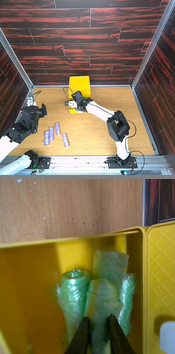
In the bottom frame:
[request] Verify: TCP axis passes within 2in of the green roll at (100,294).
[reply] Yes.
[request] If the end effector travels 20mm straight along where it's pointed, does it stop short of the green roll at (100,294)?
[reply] No.
